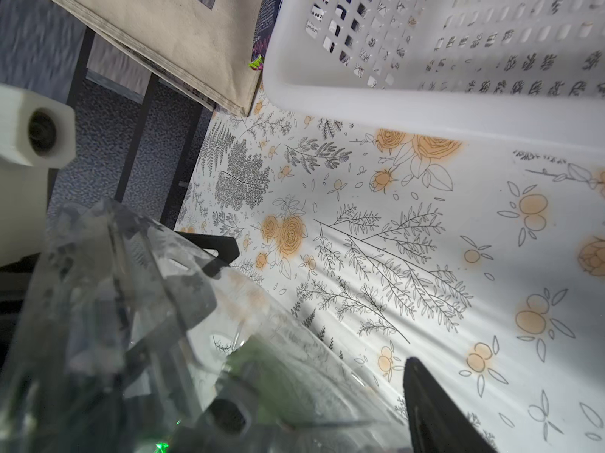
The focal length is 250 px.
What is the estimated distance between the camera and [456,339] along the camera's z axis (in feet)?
0.488

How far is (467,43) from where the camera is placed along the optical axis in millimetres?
171

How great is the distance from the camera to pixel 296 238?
275mm

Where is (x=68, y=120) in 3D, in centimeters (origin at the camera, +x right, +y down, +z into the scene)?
(-12.0, -5.1, 14.5)

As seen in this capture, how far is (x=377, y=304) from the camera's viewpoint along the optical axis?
0.630 feet

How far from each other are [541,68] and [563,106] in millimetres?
131

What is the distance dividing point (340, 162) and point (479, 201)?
12.8 cm

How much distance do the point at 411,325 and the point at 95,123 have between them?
1.911 feet

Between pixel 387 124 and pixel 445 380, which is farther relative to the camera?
pixel 445 380

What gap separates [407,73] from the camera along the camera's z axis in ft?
0.654

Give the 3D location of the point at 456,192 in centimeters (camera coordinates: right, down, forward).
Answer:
(10.5, -2.2, 16.4)

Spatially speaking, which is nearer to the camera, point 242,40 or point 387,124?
point 387,124

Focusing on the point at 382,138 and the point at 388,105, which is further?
the point at 382,138

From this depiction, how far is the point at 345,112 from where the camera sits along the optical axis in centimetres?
10.9

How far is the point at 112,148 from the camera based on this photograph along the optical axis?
506mm

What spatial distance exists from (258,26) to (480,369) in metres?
0.421

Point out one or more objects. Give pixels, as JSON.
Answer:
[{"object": "lid", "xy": [119, 299]}]

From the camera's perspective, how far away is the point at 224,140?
458 millimetres
